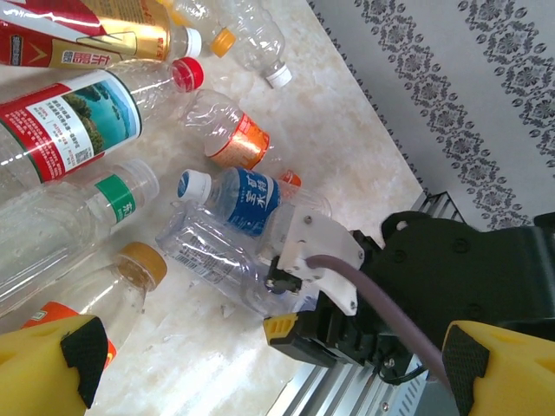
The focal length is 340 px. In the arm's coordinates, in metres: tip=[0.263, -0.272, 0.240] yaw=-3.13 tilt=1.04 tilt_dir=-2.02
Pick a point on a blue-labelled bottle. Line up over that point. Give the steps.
Blue-labelled bottle: at (247, 199)
Spot straight below the gripper: (97, 353)
Error right in the picture ≈ 0.088 m
Error up in the picture ≈ 0.131 m
Picture right, in the arm's axes = (cos(yaw), sin(yaw)) = (cos(-3.13), sin(-3.13)) = (-1.000, -0.012)
Picture up, in the arm's axes = (-sin(yaw), cos(yaw)) = (0.012, -1.000)
Move = error right × picture right + error up × picture up = 0.088 × (-1.000, -0.012) + 0.131 × (0.012, -1.000) = (-0.086, -0.132) m
Target = tip + move = (0.263, -0.272) + (-0.086, -0.132) = (0.177, -0.404) m
Distance to move = √((-0.086)² + (-0.132)²) = 0.158 m
Lined up before the move (within 0.02 m)? 0.158 ≥ 0.02, so no
